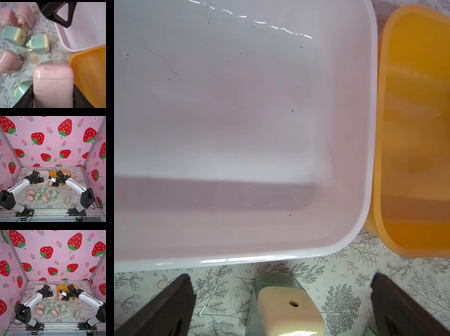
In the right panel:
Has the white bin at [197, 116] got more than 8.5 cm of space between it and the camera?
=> yes
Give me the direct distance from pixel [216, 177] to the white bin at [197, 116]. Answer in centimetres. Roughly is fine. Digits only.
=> 6
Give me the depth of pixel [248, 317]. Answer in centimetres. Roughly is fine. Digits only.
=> 21
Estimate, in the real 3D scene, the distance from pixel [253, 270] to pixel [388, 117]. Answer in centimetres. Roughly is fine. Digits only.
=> 26
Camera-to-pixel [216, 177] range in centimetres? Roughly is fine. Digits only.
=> 21
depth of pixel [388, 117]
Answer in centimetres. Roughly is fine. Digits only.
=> 27
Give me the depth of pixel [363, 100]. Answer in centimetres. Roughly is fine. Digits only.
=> 19
